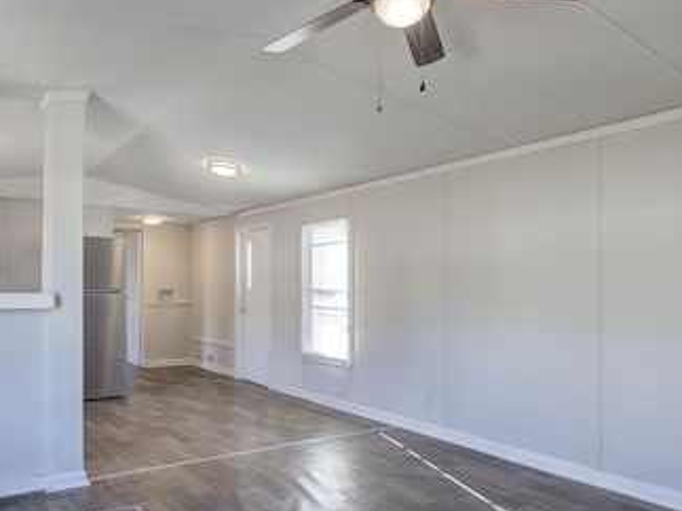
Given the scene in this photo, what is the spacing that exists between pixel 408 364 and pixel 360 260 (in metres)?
1.15

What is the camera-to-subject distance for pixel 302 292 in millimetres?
6552

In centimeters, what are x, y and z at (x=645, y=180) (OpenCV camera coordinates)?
(180, -43, 366)

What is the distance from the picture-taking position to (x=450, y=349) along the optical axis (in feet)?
15.7

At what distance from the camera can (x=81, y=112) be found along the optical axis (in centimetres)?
363

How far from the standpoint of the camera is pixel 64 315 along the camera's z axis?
3522 mm

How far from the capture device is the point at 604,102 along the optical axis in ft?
11.4

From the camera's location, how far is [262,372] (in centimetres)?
721

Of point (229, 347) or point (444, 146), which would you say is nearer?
point (444, 146)

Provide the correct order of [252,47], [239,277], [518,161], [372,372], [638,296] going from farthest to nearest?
1. [239,277]
2. [372,372]
3. [518,161]
4. [638,296]
5. [252,47]

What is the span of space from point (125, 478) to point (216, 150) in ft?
8.84

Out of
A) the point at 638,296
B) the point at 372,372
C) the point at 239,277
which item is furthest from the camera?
the point at 239,277

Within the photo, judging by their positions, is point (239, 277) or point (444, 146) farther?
point (239, 277)

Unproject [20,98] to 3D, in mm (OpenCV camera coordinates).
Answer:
(-2039, -987, 3622)

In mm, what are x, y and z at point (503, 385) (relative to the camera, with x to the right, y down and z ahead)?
(1199, 982, 4392)

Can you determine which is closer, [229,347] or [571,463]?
[571,463]

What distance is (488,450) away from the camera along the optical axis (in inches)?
174

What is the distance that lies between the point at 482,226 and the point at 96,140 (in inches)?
127

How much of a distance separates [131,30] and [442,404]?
142 inches

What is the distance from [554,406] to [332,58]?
273cm

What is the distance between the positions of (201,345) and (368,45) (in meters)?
6.59

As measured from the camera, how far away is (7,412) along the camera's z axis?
3351mm

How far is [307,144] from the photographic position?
4602mm
